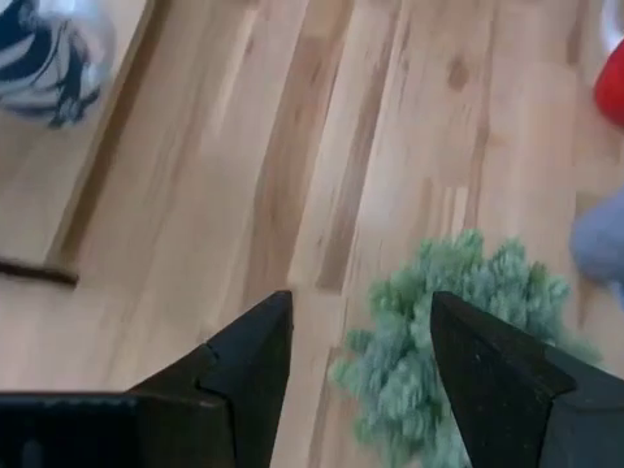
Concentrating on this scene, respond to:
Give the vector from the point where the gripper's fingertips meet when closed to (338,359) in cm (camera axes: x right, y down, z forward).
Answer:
(0.6, 7.5, 20.9)

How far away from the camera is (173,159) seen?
1.184ft

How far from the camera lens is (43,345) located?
0.321 metres

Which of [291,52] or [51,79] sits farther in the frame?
[291,52]

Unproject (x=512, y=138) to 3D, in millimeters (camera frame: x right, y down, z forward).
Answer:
(180, -86, 370)

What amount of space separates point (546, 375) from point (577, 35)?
0.458m

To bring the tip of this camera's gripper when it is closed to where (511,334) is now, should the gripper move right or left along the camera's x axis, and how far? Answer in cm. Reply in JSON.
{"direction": "right", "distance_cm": 2.3}

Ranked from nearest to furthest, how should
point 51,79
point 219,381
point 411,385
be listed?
1. point 219,381
2. point 411,385
3. point 51,79

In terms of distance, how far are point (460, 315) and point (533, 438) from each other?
0.029 metres

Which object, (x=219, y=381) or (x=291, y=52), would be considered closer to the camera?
(x=219, y=381)

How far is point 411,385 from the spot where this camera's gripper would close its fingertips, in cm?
10.4

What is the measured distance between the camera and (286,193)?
35.4 centimetres

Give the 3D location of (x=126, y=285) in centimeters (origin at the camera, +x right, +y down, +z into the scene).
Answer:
(-14.4, 4.0, 33.3)

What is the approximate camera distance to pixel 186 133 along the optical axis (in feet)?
1.205

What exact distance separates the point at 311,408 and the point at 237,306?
0.095m

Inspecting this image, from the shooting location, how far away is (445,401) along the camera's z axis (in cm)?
19.0

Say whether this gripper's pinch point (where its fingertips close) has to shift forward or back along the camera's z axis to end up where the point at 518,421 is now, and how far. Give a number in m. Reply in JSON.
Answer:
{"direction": "back", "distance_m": 0.043}

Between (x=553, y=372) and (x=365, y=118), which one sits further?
(x=365, y=118)

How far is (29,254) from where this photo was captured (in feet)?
0.963

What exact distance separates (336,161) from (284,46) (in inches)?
4.91

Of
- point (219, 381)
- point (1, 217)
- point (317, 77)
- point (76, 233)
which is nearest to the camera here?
point (219, 381)

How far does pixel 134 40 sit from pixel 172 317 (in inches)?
8.79

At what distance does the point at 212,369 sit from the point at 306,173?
0.302 meters

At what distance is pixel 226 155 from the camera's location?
0.362 meters

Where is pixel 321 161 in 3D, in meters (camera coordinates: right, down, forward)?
(0.009, -0.062, 0.362)

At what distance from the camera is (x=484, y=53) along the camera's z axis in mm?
392

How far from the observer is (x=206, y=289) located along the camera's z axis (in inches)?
13.10
